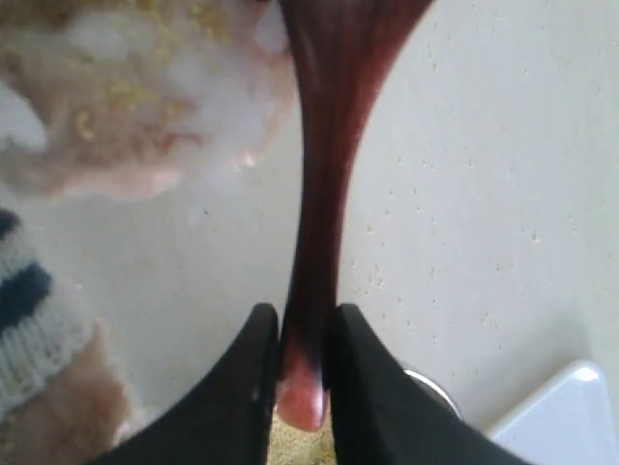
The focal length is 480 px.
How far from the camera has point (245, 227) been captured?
228 millimetres

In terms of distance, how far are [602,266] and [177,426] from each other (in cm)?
37.0

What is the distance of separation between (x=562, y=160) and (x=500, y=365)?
0.143 m

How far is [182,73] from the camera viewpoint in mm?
84

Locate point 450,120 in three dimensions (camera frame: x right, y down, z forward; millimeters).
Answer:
(82, -53, 276)

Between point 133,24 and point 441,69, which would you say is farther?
point 441,69

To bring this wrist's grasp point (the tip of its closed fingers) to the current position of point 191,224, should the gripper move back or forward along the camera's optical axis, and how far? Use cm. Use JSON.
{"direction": "forward", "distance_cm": 9.6}

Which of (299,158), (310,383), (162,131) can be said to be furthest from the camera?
(299,158)

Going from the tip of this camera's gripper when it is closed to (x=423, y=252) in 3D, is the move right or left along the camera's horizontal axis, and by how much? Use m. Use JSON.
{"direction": "right", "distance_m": 0.068}

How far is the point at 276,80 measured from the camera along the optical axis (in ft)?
0.289

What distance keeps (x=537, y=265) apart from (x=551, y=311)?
1.50 inches

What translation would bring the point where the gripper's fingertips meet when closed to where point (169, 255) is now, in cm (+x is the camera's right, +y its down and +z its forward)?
(-6.1, -1.3, 9.4)

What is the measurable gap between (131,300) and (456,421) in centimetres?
16.9

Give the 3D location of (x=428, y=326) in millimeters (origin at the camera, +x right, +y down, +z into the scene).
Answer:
(72, 68, 286)

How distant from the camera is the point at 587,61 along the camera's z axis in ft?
1.059

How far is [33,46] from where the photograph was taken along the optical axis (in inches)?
2.78

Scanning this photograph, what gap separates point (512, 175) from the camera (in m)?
0.303

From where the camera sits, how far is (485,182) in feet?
0.962

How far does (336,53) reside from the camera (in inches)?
3.60

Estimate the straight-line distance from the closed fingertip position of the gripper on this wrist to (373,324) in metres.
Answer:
0.155

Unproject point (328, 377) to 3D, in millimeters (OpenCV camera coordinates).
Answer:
(5, 39, 113)

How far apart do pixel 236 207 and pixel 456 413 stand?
19.6 cm

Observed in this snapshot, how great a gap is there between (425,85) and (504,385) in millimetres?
203

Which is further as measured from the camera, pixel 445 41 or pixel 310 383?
pixel 445 41

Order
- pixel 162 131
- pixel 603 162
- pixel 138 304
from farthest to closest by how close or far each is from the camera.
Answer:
pixel 603 162, pixel 138 304, pixel 162 131

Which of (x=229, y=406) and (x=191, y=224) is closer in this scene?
(x=229, y=406)

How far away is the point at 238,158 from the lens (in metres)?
0.095
